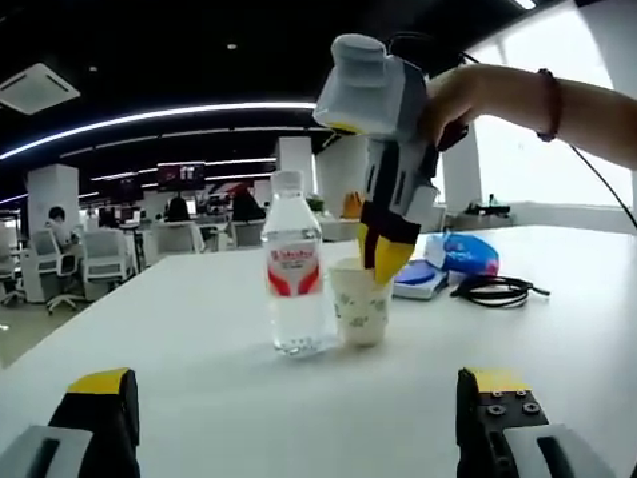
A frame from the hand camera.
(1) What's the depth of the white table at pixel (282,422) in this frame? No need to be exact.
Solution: It's about 17 cm away.
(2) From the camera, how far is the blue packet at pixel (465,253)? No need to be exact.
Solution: 49 cm, roughly.
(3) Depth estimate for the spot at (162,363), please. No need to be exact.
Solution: Depth: 24 cm.
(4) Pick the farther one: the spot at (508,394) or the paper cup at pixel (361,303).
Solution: That would be the paper cup at pixel (361,303).
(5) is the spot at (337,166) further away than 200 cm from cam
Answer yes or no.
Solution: yes
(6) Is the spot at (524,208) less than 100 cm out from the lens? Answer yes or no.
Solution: no
